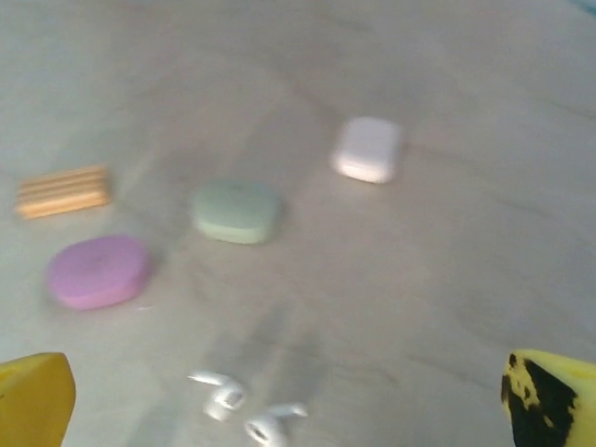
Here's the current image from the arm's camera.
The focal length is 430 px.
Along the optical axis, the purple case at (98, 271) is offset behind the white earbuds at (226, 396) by 1.4 inches.
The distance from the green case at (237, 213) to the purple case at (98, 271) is 3.8 inches.
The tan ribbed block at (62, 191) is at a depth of 11.9 inches.
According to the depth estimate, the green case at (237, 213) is 11.2 inches from the camera.
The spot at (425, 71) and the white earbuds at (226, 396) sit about 13.4 inches from each other.
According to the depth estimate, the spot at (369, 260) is 11.7 inches from the camera.
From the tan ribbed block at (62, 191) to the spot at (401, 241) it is 9.7 inches.
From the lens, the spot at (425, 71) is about 16.3 inches away.
